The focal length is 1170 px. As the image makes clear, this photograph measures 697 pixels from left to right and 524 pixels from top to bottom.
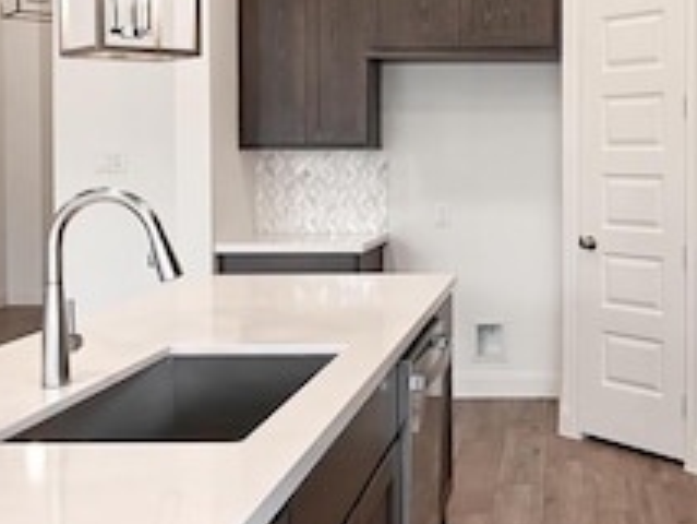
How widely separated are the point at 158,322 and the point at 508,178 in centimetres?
392

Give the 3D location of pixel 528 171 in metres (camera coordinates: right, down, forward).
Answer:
(1.03, -0.52, 6.63)

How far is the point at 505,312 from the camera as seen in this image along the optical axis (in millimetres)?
6749

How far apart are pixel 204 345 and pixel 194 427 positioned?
18cm

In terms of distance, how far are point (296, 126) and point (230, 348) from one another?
13.0ft

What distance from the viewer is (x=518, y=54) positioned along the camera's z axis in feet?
19.8

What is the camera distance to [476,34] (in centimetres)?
607

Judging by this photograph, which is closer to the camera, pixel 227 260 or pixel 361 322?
pixel 361 322

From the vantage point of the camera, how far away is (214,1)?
247 inches

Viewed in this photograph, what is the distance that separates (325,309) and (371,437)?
89 centimetres

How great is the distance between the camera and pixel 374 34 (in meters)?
6.17

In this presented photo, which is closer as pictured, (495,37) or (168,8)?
(168,8)

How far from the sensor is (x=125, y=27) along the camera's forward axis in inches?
122

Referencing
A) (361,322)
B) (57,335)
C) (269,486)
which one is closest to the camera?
(269,486)

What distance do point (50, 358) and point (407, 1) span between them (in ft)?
14.0

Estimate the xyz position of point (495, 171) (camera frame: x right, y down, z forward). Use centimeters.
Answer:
(85, -52, 666)

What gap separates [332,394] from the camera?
6.81ft

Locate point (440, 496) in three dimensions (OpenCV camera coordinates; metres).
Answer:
(0.30, 0.77, 3.83)

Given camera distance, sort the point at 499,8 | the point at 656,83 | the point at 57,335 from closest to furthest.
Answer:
the point at 57,335
the point at 656,83
the point at 499,8

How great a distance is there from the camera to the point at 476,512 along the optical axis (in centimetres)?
452

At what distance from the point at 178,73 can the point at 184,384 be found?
12.6 ft

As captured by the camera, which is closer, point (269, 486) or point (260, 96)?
point (269, 486)

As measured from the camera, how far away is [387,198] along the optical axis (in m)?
6.78
